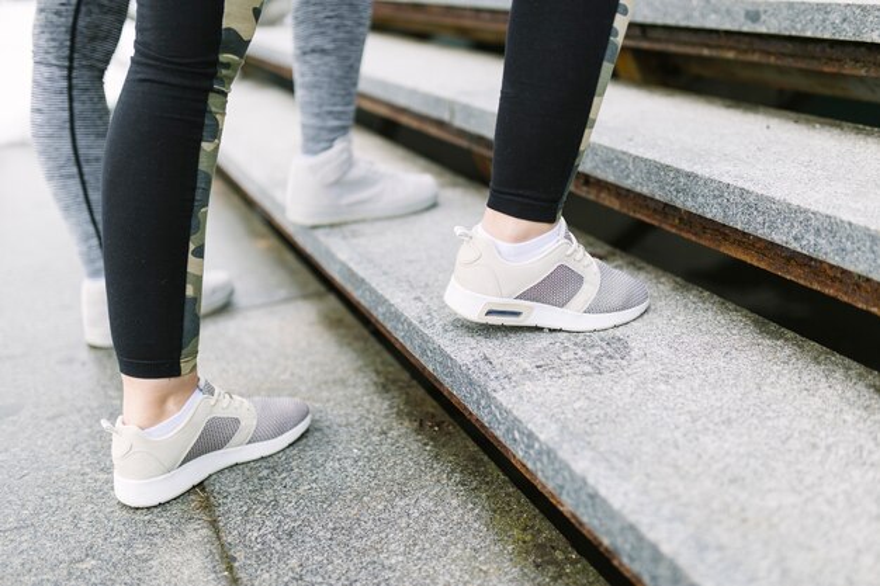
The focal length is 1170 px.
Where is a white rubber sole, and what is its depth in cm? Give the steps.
Location: (530, 312)
Edge pixels: (443, 300), (641, 314)
Apparent span = sqrt((641 - 443)^2 + (314 - 300)^2) = 198 px
Physical span ≈ 24.8 cm
Distance from the camera = focal length * physical span / apparent span = 1170 * 24.8 / 198 = 146.5 cm
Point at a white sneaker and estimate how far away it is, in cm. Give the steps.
Location: (200, 443)
Edge pixels: (113, 477), (307, 406)
Apparent span = sqrt((307 - 113)^2 + (477 - 406)^2) = 207 px
Physical span ≈ 26.2 cm
Distance from the camera = focal length * physical span / apparent span = 1170 * 26.2 / 207 = 148.1 cm
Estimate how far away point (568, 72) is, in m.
1.297
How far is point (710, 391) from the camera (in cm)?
136.5
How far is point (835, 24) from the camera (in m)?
1.659
